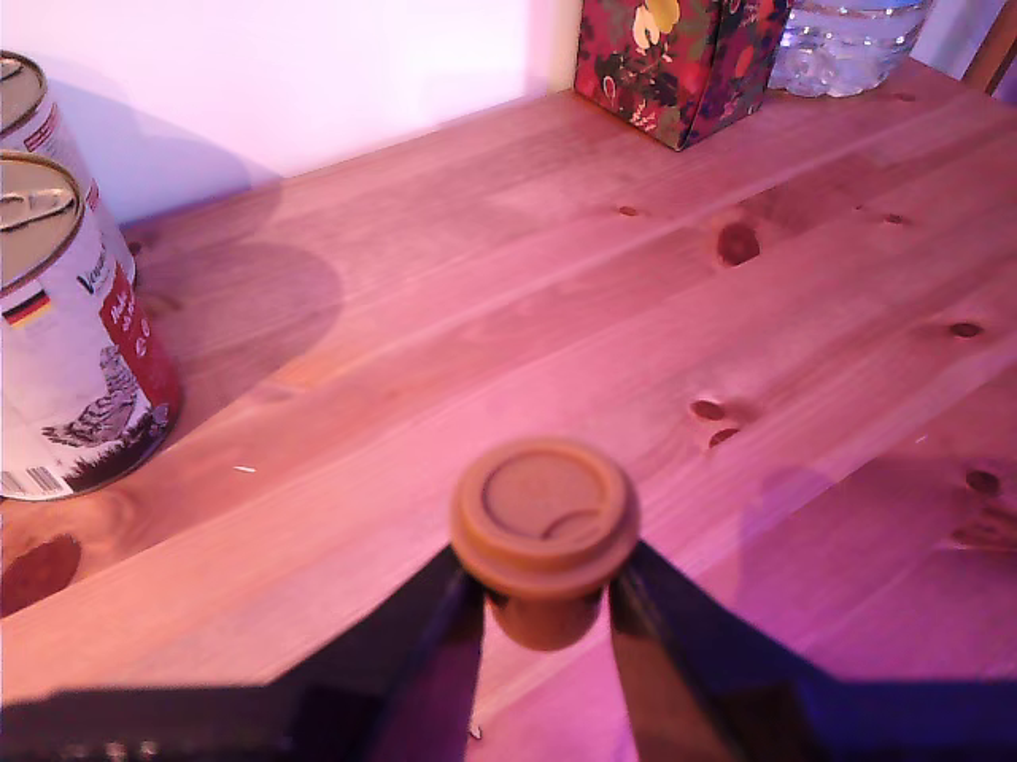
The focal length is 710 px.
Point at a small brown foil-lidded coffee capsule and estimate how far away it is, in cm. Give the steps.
Position in the image: (545, 511)
Edge pixels: (457, 493), (612, 576)
Apparent size = sqrt((612 - 457)^2 + (576 - 493)^2) = 176 px
Physical size ≈ 2.5 cm
Depth = focal length * physical size / apparent size = 710 * 2.5 / 176 = 10.1 cm
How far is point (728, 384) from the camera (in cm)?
37.6
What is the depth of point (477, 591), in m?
0.110
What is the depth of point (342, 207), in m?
0.473
